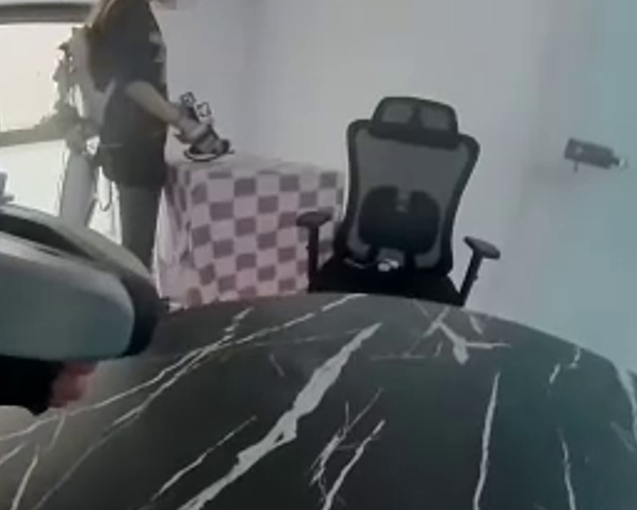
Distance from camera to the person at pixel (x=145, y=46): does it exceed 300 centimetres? Nope.
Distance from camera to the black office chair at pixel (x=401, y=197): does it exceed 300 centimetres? Nope.
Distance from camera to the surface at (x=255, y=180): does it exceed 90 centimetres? Yep.
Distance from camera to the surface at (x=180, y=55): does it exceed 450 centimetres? Nope.
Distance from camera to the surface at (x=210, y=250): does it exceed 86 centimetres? Yep.
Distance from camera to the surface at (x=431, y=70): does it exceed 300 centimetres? Nope.
